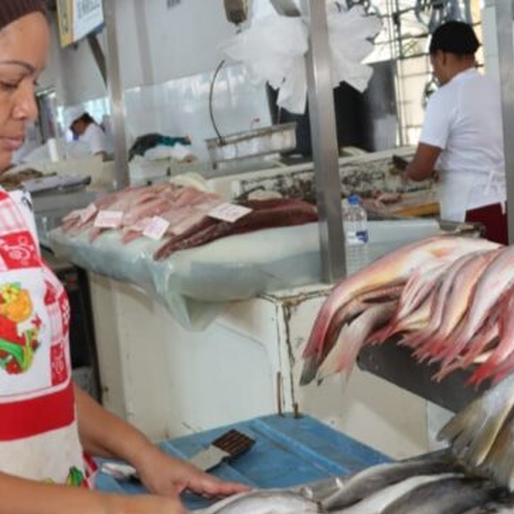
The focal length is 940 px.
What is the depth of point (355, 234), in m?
3.438
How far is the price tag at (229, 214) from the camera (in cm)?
353.8
